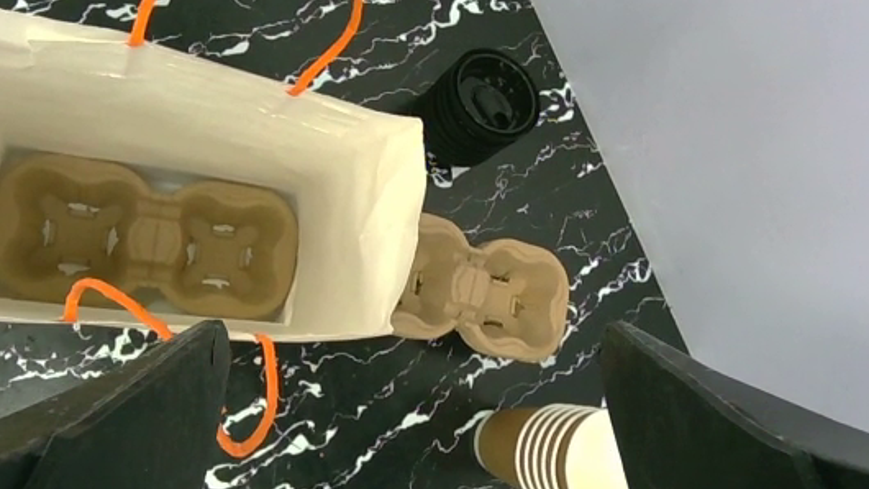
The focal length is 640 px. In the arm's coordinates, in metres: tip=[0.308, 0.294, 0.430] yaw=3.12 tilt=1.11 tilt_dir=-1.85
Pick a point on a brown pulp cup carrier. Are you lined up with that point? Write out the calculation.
Brown pulp cup carrier: pixel (136, 232)
Where the gripper would land if lowered straight down: (188, 356)
Offset right in the picture ≈ -0.046 m
Offset up in the picture ≈ 0.092 m
Picture right, in the arm's axes = (cos(yaw), sin(yaw)) = (cos(3.12), sin(3.12)) = (-1.000, 0.022)
Picture up, in the arm's axes = (-sin(yaw), cos(yaw)) = (-0.022, -1.000)
Move = offset right × picture right + offset up × picture up = -0.046 × (-1.000, 0.022) + 0.092 × (-0.022, -1.000) = (0.044, -0.093) m
Target = tip + move = (0.308, 0.294) + (0.044, -0.093) = (0.352, 0.201) m
Length of the move = √(0.044² + (-0.093)²) = 0.103 m
Lined up (within 0.02 m)? 0.103 ≥ 0.02, so no
